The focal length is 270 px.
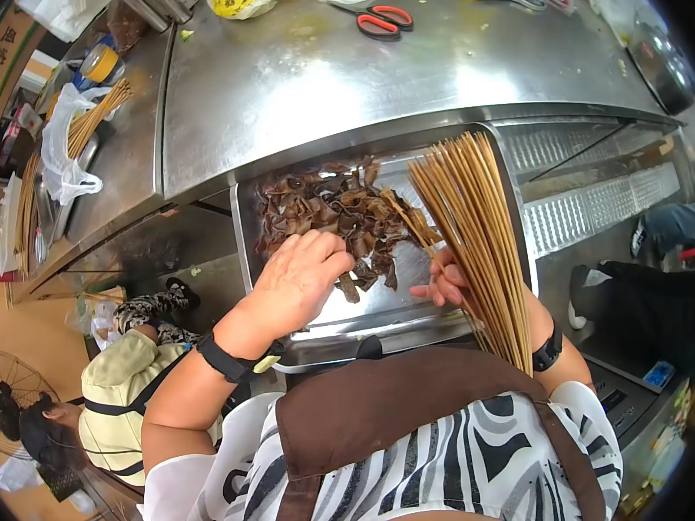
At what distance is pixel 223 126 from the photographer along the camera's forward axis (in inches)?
11.45

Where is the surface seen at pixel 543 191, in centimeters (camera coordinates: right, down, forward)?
(89.0, -29.9, 93.8)

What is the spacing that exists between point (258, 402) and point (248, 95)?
38.7cm

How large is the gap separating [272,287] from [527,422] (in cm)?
27.4

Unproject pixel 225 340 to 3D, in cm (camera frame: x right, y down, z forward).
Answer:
(-12.5, 8.4, 24.7)

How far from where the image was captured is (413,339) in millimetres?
347

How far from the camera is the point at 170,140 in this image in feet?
0.99

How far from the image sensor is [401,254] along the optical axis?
0.36 m

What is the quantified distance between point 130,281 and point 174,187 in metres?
1.24

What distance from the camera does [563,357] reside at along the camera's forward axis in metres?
0.23

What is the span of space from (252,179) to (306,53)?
0.20m

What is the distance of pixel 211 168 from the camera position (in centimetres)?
29.1

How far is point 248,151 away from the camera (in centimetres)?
28.6

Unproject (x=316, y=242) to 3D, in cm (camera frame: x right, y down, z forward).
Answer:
(-3.3, -1.9, 28.1)

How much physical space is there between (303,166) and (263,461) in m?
0.36

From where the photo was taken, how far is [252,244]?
35.2cm

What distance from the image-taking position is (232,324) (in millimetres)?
253
